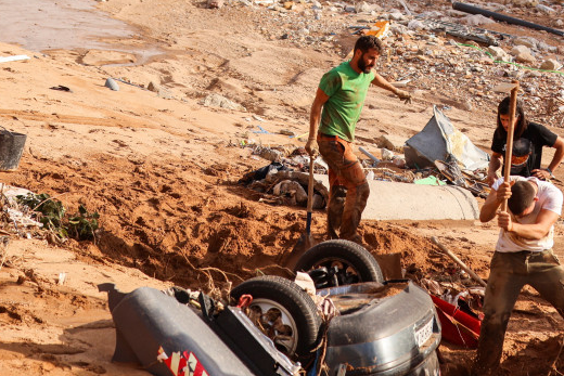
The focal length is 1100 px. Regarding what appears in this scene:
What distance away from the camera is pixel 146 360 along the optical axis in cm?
520

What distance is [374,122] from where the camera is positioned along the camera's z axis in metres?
11.7

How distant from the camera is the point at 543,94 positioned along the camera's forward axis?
1308cm

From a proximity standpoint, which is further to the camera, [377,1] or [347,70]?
[377,1]

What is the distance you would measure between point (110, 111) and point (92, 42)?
405 centimetres

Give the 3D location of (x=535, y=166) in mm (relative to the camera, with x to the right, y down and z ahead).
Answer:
(1736, -143, 7427)

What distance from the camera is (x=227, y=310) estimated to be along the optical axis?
5224 mm

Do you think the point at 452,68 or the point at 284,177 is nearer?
the point at 284,177

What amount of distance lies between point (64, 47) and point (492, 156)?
8.94 meters

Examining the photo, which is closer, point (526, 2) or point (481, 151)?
point (481, 151)

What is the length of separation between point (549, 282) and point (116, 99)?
7094mm

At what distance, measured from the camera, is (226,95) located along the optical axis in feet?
42.5

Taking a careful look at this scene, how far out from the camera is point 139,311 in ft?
17.2

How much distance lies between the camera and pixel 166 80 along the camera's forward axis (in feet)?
44.0

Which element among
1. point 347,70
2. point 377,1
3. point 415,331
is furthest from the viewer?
point 377,1

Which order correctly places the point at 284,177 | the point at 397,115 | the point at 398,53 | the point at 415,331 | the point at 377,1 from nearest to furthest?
the point at 415,331 < the point at 284,177 < the point at 397,115 < the point at 398,53 < the point at 377,1

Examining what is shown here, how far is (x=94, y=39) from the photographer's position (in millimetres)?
15363

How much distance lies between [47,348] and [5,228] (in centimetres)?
189

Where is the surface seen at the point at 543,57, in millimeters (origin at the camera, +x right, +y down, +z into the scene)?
(3653, -1809, 14994)

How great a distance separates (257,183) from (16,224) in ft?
7.59

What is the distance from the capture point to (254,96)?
42.6 ft

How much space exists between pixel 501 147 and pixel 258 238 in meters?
1.82

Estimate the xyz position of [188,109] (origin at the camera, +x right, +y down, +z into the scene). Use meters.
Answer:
(-1.00, -0.84, 11.93)
